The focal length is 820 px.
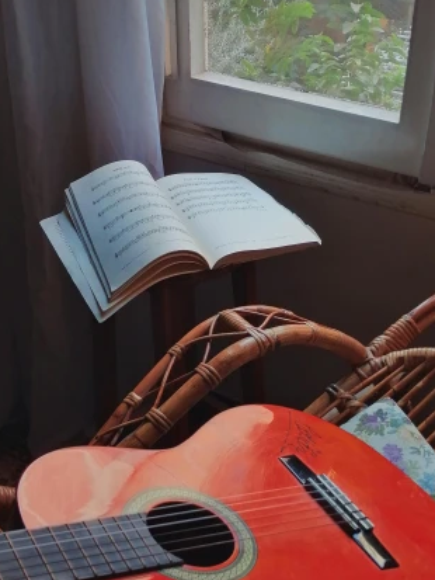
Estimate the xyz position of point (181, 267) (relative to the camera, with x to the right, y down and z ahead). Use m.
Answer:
(-0.05, -0.03, 1.07)

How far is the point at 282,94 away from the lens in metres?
1.33

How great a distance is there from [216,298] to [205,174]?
1.06 feet

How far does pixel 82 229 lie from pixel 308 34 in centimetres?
47

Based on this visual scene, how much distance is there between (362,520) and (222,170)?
0.81 metres

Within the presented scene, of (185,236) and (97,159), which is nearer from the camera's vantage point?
(185,236)

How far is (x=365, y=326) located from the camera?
1376mm

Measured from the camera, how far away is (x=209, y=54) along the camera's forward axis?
1422mm

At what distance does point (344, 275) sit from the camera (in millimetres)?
1362

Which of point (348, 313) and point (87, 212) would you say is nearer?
point (87, 212)

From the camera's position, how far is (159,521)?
2.39 feet

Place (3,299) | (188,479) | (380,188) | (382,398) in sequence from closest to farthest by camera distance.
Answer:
1. (188,479)
2. (382,398)
3. (380,188)
4. (3,299)

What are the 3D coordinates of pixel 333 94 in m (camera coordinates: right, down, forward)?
(0.18, -0.30, 1.30)

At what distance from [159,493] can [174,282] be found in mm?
407

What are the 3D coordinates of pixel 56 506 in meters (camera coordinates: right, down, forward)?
(-0.14, 0.19, 0.71)

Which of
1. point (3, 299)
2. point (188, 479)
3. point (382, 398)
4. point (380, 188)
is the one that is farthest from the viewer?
point (3, 299)

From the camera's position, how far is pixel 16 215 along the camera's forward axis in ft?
4.83

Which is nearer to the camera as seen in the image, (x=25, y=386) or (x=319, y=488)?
(x=319, y=488)

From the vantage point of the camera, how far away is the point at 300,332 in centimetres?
100

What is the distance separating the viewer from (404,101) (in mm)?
1193

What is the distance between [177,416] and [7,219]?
27.3 inches

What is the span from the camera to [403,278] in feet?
4.25

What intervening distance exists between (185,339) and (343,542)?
0.34 m
